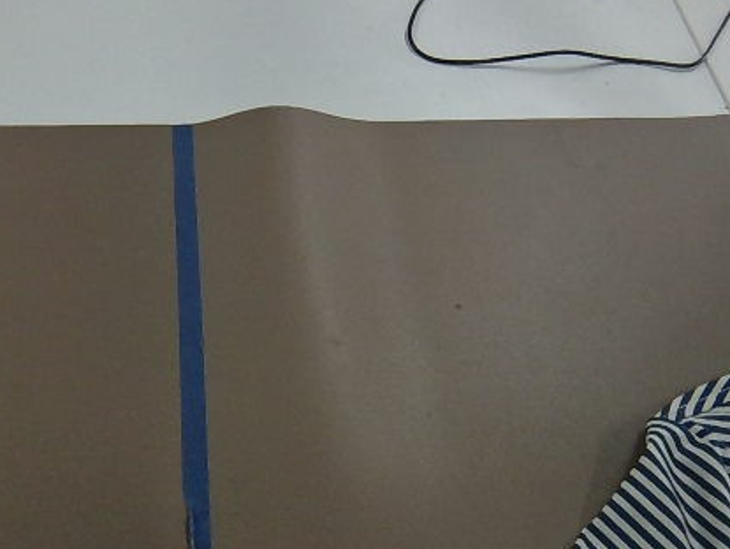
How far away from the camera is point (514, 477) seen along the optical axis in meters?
0.331

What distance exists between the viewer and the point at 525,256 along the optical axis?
397mm

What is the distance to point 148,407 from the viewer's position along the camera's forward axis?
0.326m

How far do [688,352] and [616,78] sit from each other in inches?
13.00

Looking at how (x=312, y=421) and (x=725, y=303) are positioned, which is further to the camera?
(x=725, y=303)

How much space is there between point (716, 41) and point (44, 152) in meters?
0.547

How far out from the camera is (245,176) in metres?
0.402

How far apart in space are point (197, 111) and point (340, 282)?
24.8 centimetres

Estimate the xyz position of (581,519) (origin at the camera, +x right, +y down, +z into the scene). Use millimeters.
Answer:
(87, 99, 325)

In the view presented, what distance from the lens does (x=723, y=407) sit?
35.9 cm

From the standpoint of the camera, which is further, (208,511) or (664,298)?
(664,298)

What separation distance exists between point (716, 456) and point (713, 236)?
5.30 inches

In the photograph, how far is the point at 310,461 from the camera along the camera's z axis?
1.057 feet

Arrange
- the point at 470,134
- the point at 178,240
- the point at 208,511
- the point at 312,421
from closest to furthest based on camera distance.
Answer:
1. the point at 208,511
2. the point at 312,421
3. the point at 178,240
4. the point at 470,134

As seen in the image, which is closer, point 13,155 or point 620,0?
point 13,155

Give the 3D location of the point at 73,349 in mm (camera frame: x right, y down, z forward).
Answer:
(-121, 31, 337)

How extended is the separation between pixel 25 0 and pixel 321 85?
0.224 metres

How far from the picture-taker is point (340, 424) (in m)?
0.333

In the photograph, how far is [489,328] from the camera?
0.371m

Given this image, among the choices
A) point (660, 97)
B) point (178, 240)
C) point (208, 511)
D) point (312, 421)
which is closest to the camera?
point (208, 511)

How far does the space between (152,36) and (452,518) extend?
43.4 cm

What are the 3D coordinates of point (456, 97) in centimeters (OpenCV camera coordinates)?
(6.7, -12.9, 61.0)

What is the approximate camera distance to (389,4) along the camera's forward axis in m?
0.659
